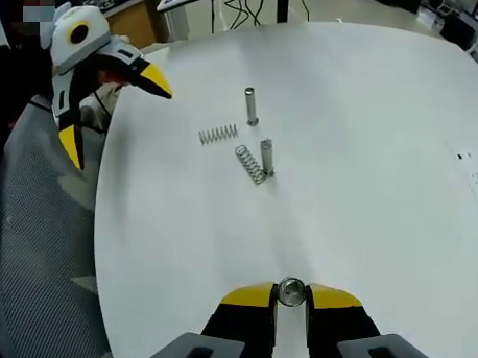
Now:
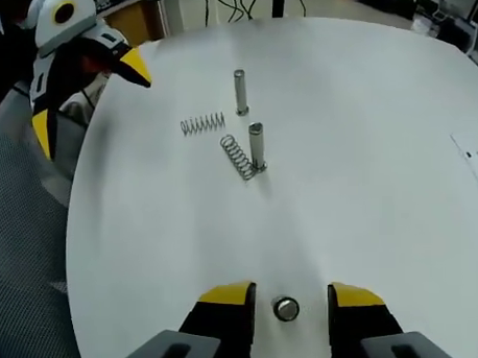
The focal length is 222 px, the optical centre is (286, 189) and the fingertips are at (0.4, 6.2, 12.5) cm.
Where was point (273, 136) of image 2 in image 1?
[281, 145]
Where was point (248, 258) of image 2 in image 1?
[260, 258]
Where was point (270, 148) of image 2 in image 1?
[278, 157]
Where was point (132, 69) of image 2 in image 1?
[152, 82]
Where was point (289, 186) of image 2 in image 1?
[294, 190]
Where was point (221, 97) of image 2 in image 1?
[233, 107]
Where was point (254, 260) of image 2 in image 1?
[265, 260]
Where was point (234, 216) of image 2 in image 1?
[248, 217]
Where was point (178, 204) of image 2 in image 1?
[199, 207]
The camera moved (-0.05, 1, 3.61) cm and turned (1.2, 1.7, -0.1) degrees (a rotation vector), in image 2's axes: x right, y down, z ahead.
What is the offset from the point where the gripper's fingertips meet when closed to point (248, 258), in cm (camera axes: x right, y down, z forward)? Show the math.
Same point in image 1: (260, 258)
Lens distortion: small
With the camera's turn undone = (260, 258) rotated by (-1.2, -1.7, 0.1) degrees = (253, 263)
Disparity in x = 253 - 248 = 5 px, too small to triangulate
Depth ≈ 18.2 cm
Right of the camera ≈ -3.3 cm
Down from the camera ≈ 5.9 cm
From the fingertips = (right, down, depth) - fingertips = (-3.3, 5.9, 18.2) - (0.4, 6.2, 12.5) = (-3.7, -0.3, 5.7) cm
Between the fingers? no
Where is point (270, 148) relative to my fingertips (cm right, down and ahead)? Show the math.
Same point in image 1: (278, 157)
Lens distortion: small
With the camera's turn undone = (278, 157) rotated by (-1.2, -1.7, 0.1) degrees = (271, 162)
Disparity in y = 162 - 148 = 14 px
Pixels from centre = 162 - 189 = -27 px
Depth = (focal length × move down - pixels from centre × move ahead) / disparity = (222 × 1 - (-27) × 3.61) / 14 = (222 - (-97.47)) / 14 = 319.47 / 14 = 22.8 cm
Right of the camera = (x - centre x) × depth / focal length = (270 - 286) × 22.8 / 222 = -1.6 cm
Down from the camera = (y - centre y) × depth / focal length = (148 - 189) × 22.8 / 222 = -4.2 cm
From the fingertips = (right, down, depth) - fingertips = (-1.6, -4.2, 22.8) - (0.4, 6.2, 12.5) = (-2.0, -10.4, 10.3) cm
Between the fingers? no
